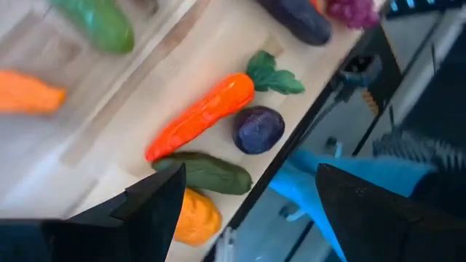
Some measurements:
Keeping the gripper fixed, which way in the image must the orange fruit seen at (194,217) be moved to line up with it: left or right? Right.
In image coordinates, must the orange fruit seen at (194,217) move up or down to reach the cucumber? Up.
If the robot picked up the carrot and carried it over to the cucumber, would it move up or down in the image? Down.
In the image, to move the orange fruit seen at (194,217) to the purple round fruit seen at (259,130), is the direction down or up? Up.
If you had to move the carrot by hand to line it up with the gripper, which sideways direction in the image would you move it? Right.
Hey, the gripper's getting a bit close to the purple round fruit seen at (259,130) — which way should it scoot sideways to back off? Left.
To line up with the gripper, should the cucumber travel right or left across the picture? Right.
